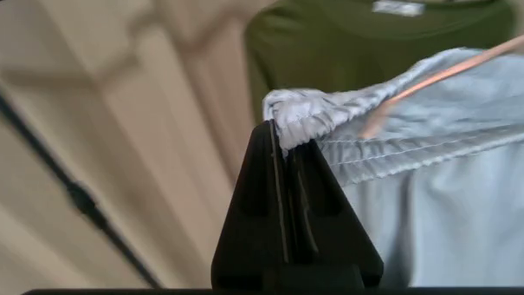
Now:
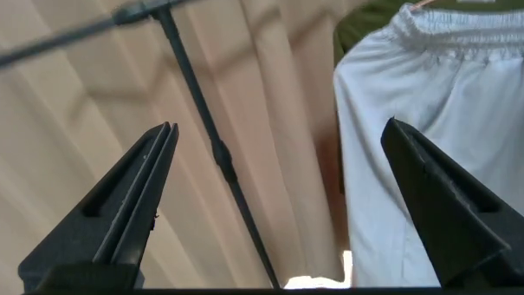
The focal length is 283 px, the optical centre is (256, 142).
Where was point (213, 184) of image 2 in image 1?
[111, 210]
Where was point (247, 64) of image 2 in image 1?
[136, 73]
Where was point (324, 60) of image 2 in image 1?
[236, 68]
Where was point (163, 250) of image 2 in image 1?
[65, 277]
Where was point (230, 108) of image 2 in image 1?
[128, 122]
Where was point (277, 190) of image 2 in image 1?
[198, 207]
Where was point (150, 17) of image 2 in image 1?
out of view
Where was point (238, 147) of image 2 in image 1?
[145, 164]
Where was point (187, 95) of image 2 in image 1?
[53, 114]
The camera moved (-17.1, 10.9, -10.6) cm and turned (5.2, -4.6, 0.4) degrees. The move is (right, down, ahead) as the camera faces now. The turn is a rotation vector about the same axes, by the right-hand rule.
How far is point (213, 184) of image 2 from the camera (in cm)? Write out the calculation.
In image 1: (111, 210)
Lens distortion: small
Without the rotation = (111, 210) rotated by (-5.2, 4.6, -0.4) degrees = (136, 236)
Shift in x = 136 - 213 = -77 px
Pixels from centre = 136 - 256 = -120 px
Depth = (focal length · move right - pixels from centre · move ahead) / shift = (283 · (-17.1) - (-120) · (-10.6)) / (-77) = (-4839.3 - 1272) / (-77) = -6111.3 / (-77) = 79.4 cm
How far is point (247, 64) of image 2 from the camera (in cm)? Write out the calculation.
In image 1: (136, 73)
Lens distortion: small
Without the rotation = (136, 73) rotated by (-5.2, 4.6, -0.4) degrees = (163, 102)
Shift in x = 163 - 247 = -84 px
Pixels from centre = 163 - 256 = -93 px
Depth = (focal length · move right - pixels from centre · move ahead) / shift = (283 · (-17.1) - (-93) · (-10.6)) / (-84) = (-4839.3 - 985.8) / (-84) = -5825.1 / (-84) = 69.3 cm
